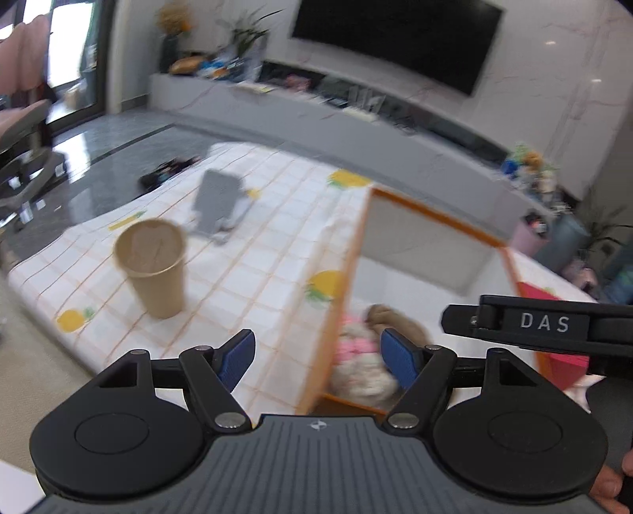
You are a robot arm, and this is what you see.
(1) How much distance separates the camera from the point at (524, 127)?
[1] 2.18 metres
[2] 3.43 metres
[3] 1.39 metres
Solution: [3]
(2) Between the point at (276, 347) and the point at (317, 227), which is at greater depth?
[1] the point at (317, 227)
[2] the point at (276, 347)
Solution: [1]
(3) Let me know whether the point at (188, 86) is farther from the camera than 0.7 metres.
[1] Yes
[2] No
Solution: [1]
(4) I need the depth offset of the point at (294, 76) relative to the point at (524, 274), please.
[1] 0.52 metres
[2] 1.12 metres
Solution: [2]
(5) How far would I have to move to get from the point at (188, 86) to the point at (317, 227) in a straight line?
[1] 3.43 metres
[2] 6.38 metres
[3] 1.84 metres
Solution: [3]
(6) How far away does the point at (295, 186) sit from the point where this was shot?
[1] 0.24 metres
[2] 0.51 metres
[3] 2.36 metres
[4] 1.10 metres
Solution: [2]
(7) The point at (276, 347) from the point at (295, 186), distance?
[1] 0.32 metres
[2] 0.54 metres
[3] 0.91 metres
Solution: [1]
